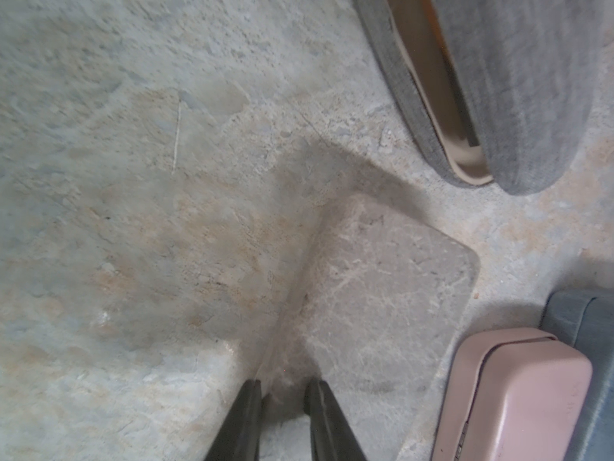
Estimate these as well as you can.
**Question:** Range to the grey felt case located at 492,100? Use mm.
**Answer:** 80 mm

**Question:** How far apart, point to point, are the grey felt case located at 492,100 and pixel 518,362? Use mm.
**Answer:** 107 mm

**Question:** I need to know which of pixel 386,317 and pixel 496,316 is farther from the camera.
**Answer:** pixel 496,316

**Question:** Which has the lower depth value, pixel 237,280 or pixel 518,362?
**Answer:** pixel 237,280

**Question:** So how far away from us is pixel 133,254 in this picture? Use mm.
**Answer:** 85 mm

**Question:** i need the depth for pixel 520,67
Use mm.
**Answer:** 73 mm

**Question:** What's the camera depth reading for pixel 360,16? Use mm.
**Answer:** 95 mm

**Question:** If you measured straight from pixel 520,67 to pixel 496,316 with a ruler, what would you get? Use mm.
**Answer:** 120 mm

